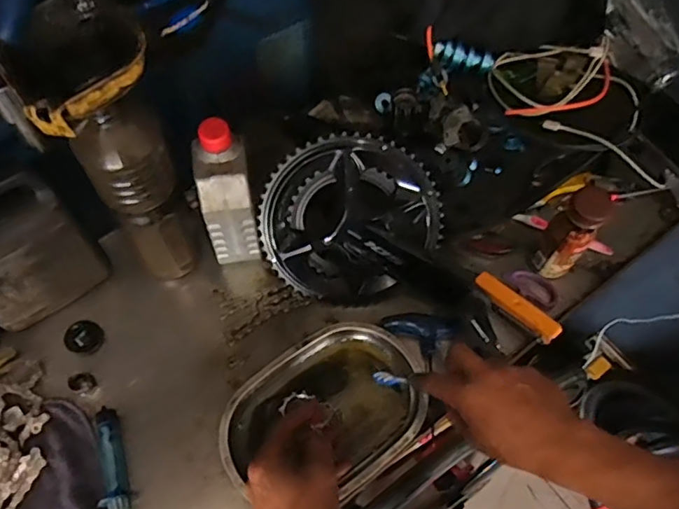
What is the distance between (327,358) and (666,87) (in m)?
0.56

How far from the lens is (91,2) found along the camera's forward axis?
427 millimetres

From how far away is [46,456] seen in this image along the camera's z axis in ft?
1.84

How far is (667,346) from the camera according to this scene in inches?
41.25

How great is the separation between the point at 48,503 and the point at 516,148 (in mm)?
647

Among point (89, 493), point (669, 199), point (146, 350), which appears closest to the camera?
point (89, 493)

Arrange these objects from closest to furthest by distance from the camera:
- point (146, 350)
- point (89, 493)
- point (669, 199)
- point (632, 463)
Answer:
point (632, 463), point (89, 493), point (146, 350), point (669, 199)

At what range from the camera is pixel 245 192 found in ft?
1.84

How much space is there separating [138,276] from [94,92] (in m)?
0.32

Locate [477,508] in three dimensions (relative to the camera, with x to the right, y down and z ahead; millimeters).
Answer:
(314, 581, 1211)

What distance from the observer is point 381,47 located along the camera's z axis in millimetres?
718

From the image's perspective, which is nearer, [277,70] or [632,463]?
[632,463]

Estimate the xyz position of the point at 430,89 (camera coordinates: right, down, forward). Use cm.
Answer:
(11.8, -21.1, 73.1)

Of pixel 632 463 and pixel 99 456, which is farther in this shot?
pixel 99 456

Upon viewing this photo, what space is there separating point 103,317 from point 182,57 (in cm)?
30.2

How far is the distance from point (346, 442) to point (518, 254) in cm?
30.8

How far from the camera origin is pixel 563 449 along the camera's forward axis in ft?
1.45

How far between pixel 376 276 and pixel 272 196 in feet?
0.48

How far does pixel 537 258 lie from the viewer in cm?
65.1

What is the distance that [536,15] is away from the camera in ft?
2.41

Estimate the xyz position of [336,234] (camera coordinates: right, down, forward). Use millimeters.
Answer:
(-3, -20, 608)

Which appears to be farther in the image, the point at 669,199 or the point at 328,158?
the point at 669,199

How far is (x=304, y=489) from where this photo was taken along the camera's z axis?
430mm
